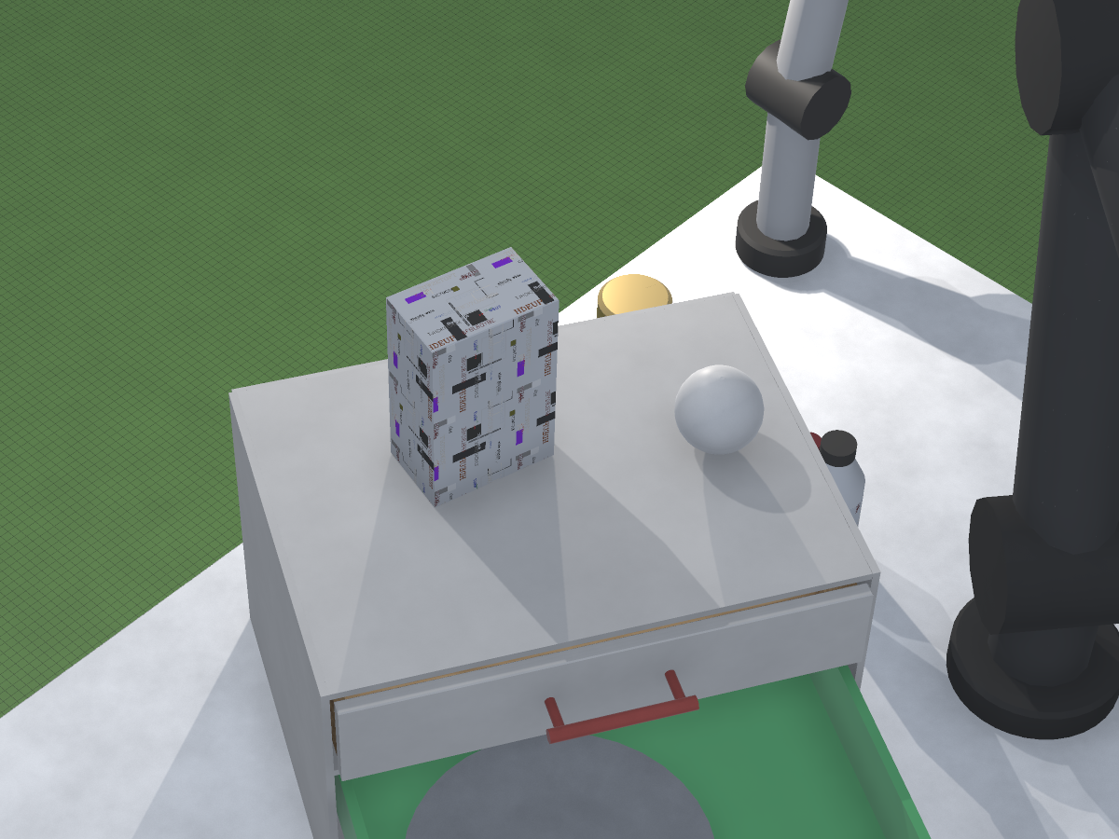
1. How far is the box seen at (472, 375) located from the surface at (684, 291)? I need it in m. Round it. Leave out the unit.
0.7
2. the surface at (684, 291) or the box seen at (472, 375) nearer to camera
box seen at (472, 375)
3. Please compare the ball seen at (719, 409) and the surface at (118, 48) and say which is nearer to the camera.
ball seen at (719, 409)
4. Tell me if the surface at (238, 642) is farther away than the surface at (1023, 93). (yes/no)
Yes.
